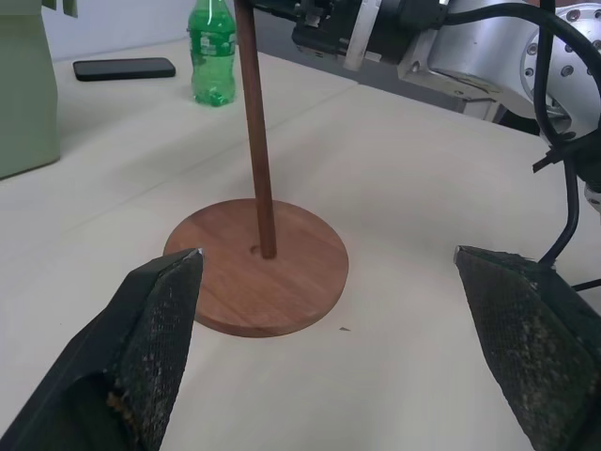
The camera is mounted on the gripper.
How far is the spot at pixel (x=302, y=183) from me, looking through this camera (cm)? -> I'd estimate 38 cm.
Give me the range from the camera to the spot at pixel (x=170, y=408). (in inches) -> Depth: 3 in.
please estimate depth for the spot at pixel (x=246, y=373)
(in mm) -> I'd say 218 mm.
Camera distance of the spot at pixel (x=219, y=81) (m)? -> The depth is 0.49 m.
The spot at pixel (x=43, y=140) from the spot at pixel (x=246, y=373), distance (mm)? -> Around 299 mm.
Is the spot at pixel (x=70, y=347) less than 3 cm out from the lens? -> No.
